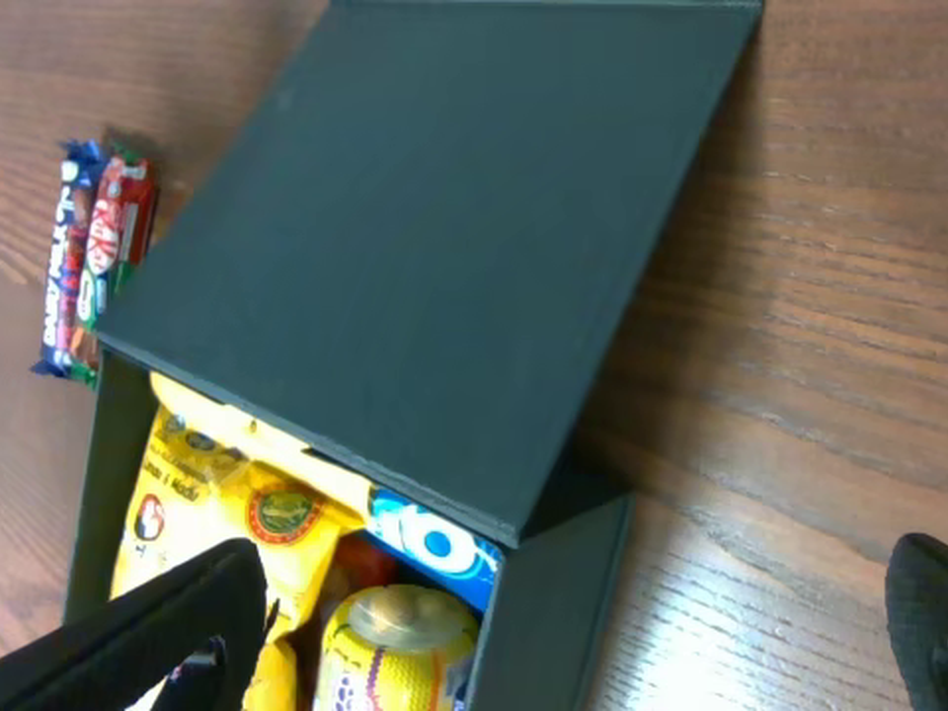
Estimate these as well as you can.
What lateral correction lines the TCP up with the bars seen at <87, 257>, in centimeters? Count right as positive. -27.2
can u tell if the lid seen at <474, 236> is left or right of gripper left
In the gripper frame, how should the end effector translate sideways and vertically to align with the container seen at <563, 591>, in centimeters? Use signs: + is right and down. (-0.1, 7.6)
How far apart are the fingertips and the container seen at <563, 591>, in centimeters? 10.7
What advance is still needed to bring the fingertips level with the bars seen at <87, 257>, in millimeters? 274
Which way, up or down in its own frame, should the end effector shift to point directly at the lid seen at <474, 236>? up
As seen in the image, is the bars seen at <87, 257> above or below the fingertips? above
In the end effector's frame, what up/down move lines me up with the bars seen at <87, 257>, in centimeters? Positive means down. 2.9
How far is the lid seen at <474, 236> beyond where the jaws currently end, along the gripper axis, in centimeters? 12.5
